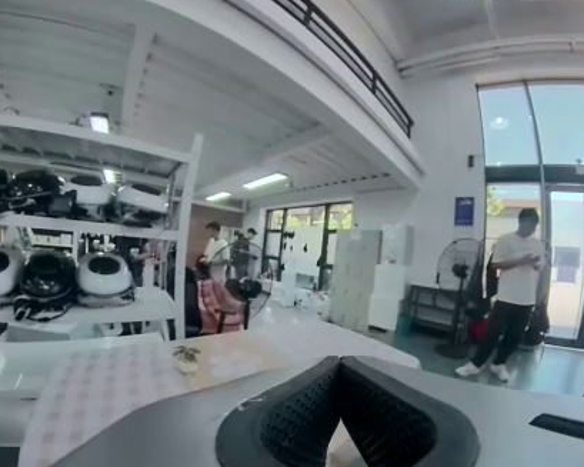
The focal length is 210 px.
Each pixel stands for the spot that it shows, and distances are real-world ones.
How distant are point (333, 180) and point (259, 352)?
426.8 centimetres

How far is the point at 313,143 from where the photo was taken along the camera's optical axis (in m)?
2.646

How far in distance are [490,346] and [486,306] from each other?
3.334 ft

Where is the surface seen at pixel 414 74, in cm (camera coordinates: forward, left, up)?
(350.6, -235.0, 336.8)

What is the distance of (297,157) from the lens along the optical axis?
3674mm

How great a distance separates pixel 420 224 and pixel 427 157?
1242 mm

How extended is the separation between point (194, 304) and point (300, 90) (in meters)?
2.261

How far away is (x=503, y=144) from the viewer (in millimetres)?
2488

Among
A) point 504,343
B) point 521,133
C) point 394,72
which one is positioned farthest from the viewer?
point 394,72

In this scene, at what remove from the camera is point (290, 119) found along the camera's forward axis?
2525 mm

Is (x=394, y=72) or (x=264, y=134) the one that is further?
(x=394, y=72)

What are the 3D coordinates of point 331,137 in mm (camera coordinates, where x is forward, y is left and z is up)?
(2481, -448, 1158)

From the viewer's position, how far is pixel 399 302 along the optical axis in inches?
114.86

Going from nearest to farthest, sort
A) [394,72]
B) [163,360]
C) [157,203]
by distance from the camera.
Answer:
1. [163,360]
2. [157,203]
3. [394,72]

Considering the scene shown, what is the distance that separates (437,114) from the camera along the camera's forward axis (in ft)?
10.504

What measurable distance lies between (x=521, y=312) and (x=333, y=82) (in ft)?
9.386

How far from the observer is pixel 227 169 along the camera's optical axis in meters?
4.370

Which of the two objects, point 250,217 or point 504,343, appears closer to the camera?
point 504,343

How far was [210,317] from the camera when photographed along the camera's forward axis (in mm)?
2297

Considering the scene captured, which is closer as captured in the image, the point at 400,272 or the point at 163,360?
the point at 163,360

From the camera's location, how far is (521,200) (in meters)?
2.252

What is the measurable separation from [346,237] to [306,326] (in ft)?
10.126

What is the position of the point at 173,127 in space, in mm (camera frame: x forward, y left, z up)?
(2852, 1698, 1484)
